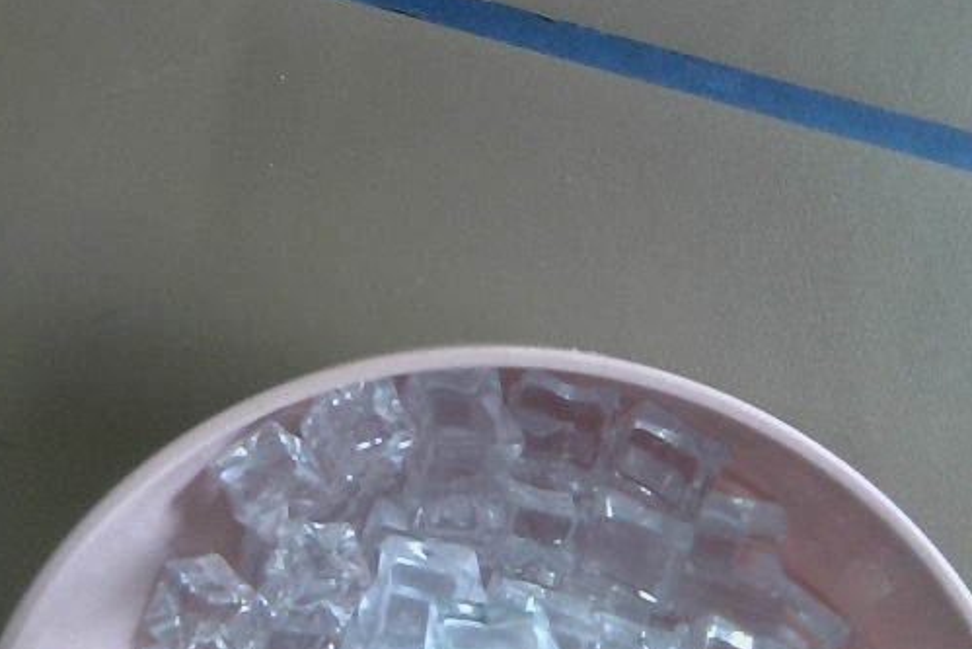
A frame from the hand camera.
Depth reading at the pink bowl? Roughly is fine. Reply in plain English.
Seen from the camera, the pink bowl lies at a depth of 177 mm.
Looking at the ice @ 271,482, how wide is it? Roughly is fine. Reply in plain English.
The ice @ 271,482 is roughly 23 mm across.
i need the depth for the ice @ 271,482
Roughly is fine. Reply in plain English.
As far as I can tell, the ice @ 271,482 is 204 mm from the camera.
